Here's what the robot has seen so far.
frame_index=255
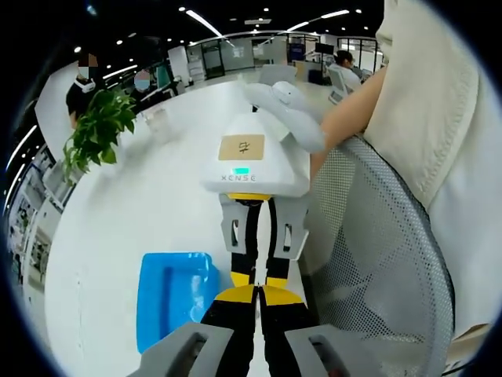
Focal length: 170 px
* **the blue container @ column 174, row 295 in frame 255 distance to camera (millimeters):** 214
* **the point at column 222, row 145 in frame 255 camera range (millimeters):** 85
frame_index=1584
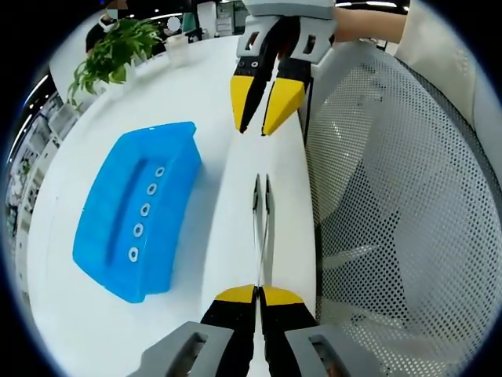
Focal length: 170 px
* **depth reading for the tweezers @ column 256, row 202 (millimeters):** 162
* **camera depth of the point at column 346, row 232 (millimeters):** 163
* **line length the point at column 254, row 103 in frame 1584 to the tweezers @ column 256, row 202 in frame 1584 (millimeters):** 92
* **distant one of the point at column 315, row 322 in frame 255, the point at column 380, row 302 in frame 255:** point at column 380, row 302 in frame 255
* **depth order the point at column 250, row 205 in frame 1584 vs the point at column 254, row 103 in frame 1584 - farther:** point at column 250, row 205 in frame 1584
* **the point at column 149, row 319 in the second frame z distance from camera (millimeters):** 108
